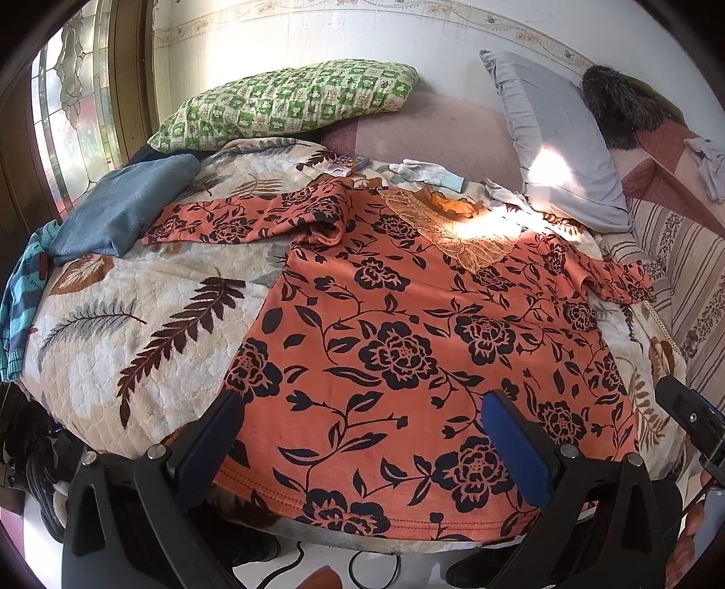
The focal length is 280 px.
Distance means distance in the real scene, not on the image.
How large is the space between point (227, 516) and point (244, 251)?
32.7 centimetres

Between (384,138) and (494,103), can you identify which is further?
(494,103)

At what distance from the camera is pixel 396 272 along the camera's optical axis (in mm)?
355

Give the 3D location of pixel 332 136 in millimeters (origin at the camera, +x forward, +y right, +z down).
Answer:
(614, -74, -452)

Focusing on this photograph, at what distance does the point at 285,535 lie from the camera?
0.586 ft

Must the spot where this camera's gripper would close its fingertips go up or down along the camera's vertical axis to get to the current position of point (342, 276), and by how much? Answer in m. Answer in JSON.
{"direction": "up", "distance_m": 0.076}

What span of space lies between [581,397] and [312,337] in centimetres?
32.8

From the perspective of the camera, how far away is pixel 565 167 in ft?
1.49

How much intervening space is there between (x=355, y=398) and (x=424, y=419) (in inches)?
2.48

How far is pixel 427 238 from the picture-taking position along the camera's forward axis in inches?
16.27

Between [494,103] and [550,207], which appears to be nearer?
[550,207]

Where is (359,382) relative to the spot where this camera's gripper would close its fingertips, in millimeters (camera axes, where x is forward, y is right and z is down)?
(114, -1, 29)

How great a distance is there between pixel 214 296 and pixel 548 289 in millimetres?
496

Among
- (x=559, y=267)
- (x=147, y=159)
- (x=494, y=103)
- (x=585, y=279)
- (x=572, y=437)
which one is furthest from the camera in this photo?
(x=494, y=103)

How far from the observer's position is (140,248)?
1.106ft

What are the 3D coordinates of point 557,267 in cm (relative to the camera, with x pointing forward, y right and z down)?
(41.7, 36.3, -8.1)

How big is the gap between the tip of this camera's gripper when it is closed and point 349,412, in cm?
10.7

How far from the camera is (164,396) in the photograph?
0.688ft

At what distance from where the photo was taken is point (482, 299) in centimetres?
33.5

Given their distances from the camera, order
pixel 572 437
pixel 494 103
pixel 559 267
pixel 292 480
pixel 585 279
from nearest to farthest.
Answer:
1. pixel 292 480
2. pixel 572 437
3. pixel 585 279
4. pixel 559 267
5. pixel 494 103

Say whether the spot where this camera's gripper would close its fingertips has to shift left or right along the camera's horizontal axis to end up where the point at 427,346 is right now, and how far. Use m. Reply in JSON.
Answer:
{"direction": "right", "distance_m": 0.068}

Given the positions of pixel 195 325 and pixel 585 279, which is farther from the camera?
pixel 585 279

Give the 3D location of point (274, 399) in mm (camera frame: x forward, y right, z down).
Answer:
(223, -75, 76)

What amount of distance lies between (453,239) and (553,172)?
34.9cm

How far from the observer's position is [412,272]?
0.36 m

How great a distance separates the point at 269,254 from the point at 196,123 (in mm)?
483

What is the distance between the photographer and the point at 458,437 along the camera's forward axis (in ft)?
0.71
